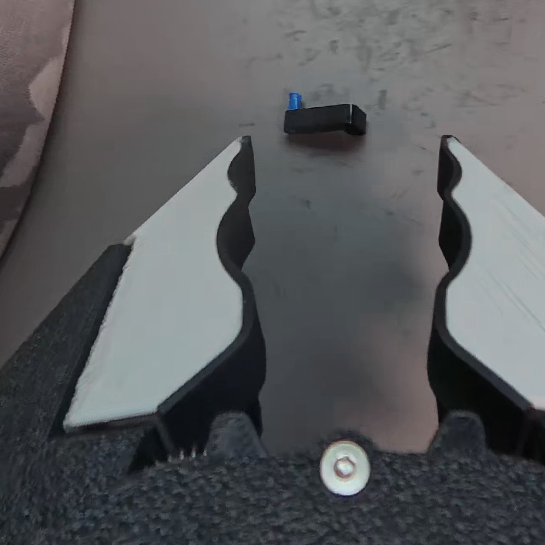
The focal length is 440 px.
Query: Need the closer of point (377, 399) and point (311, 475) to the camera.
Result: point (311, 475)
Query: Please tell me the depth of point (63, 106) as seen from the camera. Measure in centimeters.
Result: 20.2 centimeters
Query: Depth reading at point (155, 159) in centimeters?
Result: 19.0 centimeters
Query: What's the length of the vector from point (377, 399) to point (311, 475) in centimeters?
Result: 11.7 centimeters
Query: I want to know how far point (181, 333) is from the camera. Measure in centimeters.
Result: 7.9 centimeters
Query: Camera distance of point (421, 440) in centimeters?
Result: 16.2 centimeters
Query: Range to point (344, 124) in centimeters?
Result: 15.5 centimeters
